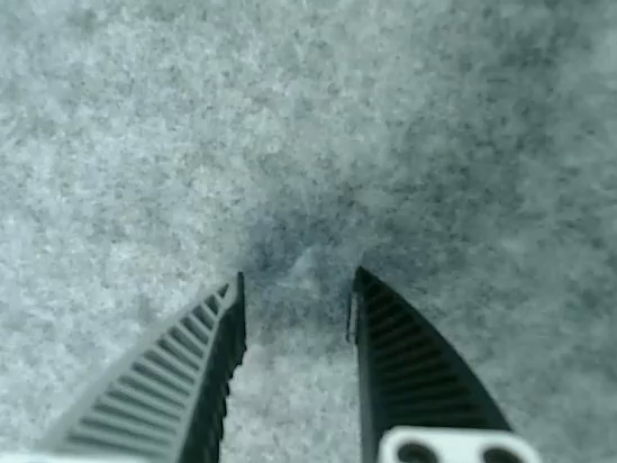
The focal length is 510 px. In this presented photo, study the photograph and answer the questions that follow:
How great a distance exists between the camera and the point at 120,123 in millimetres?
118

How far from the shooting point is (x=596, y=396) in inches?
4.99

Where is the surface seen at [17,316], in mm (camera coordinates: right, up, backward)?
(-75, -22, -129)

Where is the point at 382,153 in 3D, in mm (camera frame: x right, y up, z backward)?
(17, 18, -116)

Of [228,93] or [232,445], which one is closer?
[228,93]

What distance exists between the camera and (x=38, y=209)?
0.404 feet

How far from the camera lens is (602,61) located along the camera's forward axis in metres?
0.109

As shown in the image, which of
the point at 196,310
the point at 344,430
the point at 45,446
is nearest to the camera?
the point at 45,446

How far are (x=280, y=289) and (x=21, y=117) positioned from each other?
0.073 meters

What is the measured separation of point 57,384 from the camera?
0.438ft

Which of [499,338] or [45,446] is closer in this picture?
[45,446]

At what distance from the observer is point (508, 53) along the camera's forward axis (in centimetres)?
11.0

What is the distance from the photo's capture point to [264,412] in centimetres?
13.3

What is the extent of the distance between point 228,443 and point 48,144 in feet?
0.291

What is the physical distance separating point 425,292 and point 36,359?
0.334ft

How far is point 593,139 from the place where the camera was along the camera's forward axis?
11.3cm

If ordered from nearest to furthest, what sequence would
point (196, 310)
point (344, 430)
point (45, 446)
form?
point (45, 446), point (196, 310), point (344, 430)

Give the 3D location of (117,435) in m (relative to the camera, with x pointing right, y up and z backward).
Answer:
(-0.030, -0.031, -0.078)

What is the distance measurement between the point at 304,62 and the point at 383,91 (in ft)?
0.062

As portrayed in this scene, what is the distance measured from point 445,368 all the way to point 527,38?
0.071 metres

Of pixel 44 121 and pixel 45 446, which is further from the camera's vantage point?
pixel 44 121

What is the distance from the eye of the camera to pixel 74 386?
133 mm

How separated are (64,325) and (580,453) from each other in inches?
5.34
